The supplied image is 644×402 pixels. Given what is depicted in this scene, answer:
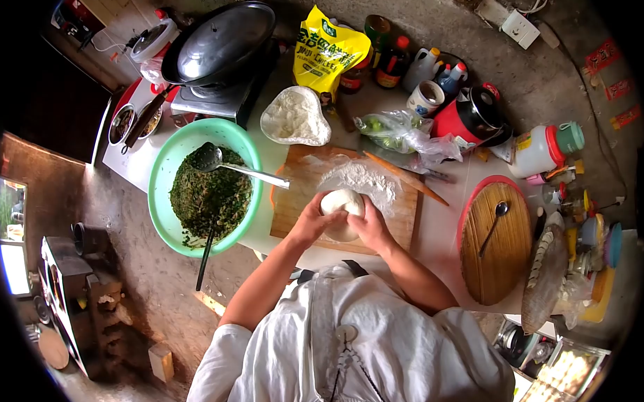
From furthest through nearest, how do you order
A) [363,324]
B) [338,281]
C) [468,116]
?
[468,116]
[338,281]
[363,324]

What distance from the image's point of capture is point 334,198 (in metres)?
0.413

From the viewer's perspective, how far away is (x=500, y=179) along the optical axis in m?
0.491

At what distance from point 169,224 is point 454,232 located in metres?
0.870

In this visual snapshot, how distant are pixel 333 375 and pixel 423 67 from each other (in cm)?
73.2

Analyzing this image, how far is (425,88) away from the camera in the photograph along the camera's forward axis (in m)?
0.575

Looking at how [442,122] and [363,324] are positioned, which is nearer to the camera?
[363,324]

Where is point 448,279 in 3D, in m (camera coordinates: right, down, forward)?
(0.415, 0.261, 0.583)

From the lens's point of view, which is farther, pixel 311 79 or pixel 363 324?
pixel 311 79

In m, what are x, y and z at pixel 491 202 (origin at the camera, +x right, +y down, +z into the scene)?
(0.484, 0.008, 0.469)

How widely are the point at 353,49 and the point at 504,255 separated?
27.63 inches

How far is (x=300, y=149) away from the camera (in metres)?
0.596

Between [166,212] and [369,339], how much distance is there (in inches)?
24.57

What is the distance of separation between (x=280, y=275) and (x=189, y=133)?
47.8cm

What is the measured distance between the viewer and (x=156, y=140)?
63.8cm

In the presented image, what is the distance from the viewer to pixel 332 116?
0.615 metres

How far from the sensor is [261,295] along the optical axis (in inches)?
12.83

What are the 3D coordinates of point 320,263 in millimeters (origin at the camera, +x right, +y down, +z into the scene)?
(-5, 171, 566)

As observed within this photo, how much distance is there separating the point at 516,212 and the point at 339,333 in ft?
2.137

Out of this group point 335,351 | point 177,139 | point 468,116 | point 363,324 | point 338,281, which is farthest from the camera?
point 177,139

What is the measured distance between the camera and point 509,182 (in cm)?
49.2

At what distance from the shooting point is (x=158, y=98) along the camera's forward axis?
1.185 feet

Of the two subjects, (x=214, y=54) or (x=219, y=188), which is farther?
(x=219, y=188)
